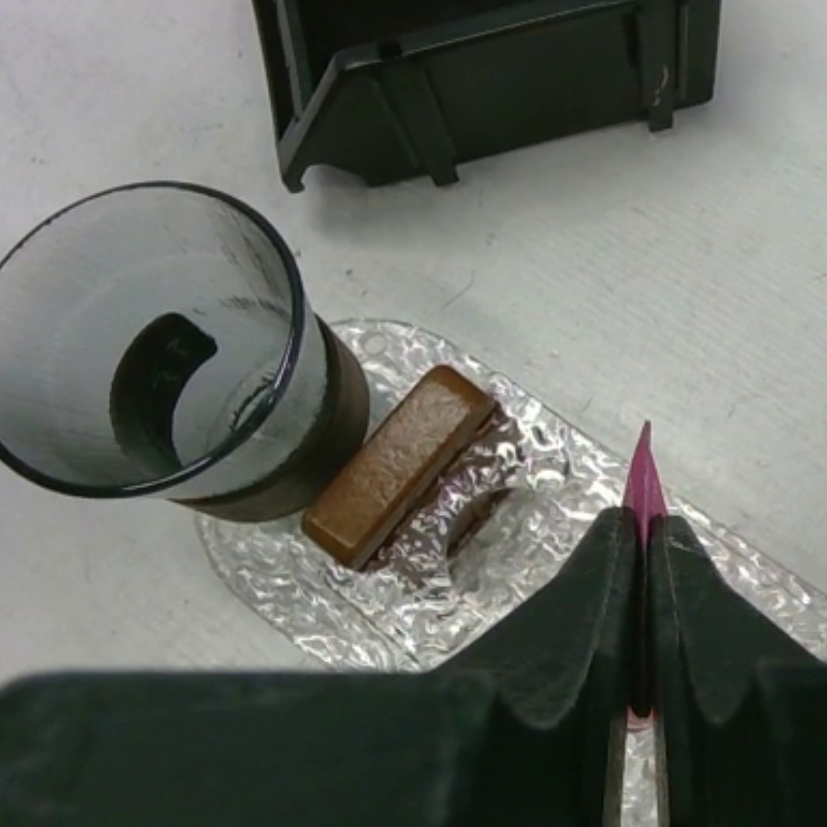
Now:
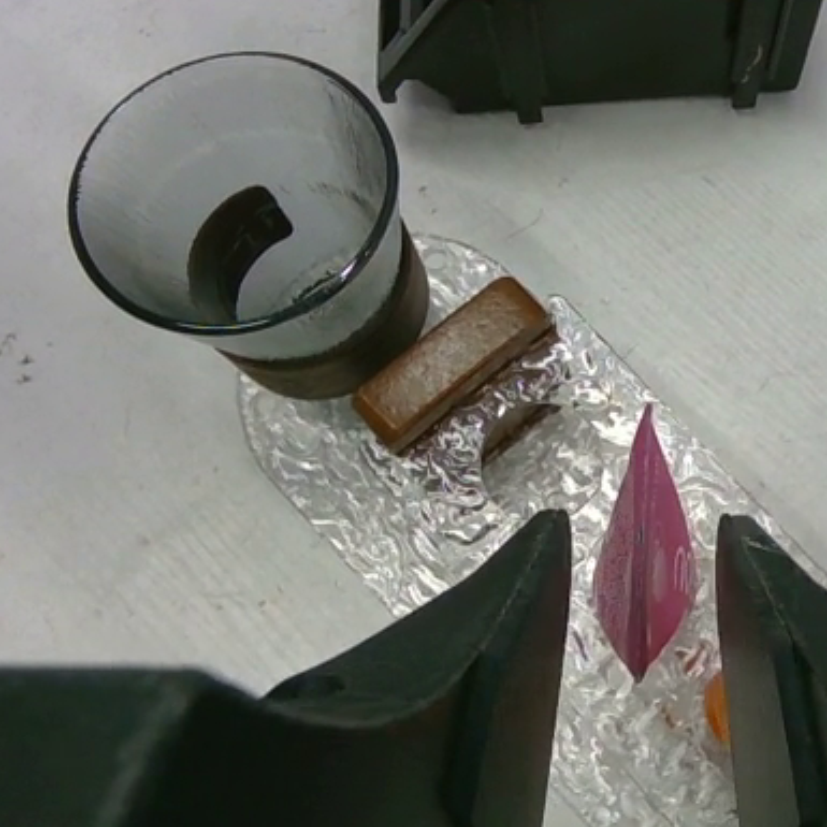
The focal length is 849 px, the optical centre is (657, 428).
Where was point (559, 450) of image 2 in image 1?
[531, 523]
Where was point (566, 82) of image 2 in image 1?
[474, 137]
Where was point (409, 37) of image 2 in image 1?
[303, 124]
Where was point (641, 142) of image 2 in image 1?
[563, 183]
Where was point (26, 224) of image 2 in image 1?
out of view
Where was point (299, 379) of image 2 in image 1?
[248, 506]
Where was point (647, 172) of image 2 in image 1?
[575, 213]
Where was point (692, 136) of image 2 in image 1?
[615, 167]
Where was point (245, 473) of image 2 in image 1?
[218, 600]
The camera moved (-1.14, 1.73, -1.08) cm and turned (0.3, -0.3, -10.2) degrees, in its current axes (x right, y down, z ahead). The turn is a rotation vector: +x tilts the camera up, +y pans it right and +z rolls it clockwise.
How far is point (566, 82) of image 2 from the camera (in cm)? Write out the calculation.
Match in image 1: (474, 137)
Lens distortion: small
Without the rotation = (474, 137) rotated by (-0.3, 0.3, 10.2) degrees = (533, 115)
Disparity in x = 533 - 566 = -33 px
Pixels from centre = 533 - 657 = -124 px
Depth = (focal length * move right - pixels from centre * move ahead) / disparity = (849 * (-1.14) - (-124) * (-1.08)) / (-33) = (-967.86 - 133.92) / (-33) = -1101.78 / (-33) = 33.4 cm
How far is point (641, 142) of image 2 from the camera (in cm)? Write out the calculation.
Match in image 1: (563, 183)
Lens distortion: small
Without the rotation = (563, 183) rotated by (-0.3, 0.3, 10.2) degrees = (612, 176)
Disparity in y = 176 - 142 = 34 px
Pixels from centre = 176 - 428 = -252 px
Depth = (focal length * move down - pixels from centre * move ahead) / disparity = (849 * 1.73 - (-252) * (-1.08)) / 34 = (1468.77 - 272.16) / 34 = 1196.61 / 34 = 35.2 cm
